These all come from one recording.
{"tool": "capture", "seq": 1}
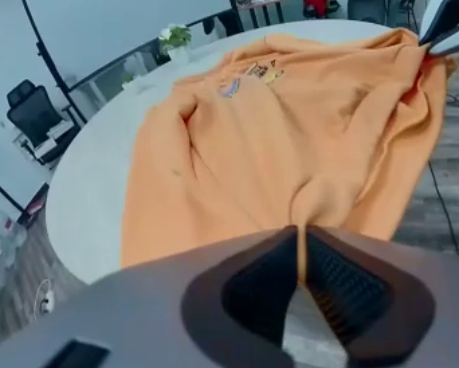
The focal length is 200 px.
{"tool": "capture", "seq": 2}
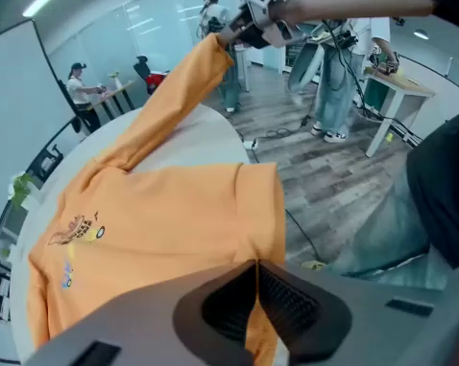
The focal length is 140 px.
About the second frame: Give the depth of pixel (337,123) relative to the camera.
105.6 cm
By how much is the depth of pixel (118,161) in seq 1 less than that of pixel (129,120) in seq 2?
10.9 cm
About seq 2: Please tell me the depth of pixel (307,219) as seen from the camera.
82.8 cm
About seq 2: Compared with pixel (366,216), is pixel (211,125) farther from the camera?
No
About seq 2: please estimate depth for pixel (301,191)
96.4 cm
